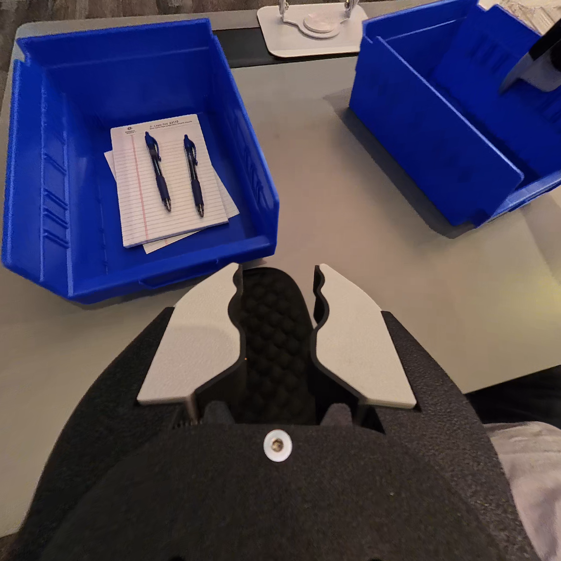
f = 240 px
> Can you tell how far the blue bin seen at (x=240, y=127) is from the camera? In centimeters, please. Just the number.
25.9
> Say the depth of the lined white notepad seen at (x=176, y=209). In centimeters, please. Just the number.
30.2
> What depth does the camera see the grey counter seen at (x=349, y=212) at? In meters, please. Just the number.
0.326
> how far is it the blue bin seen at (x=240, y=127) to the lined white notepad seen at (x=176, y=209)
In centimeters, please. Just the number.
12.6
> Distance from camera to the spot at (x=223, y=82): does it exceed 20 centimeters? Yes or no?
yes
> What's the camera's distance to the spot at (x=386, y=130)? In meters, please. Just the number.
0.347
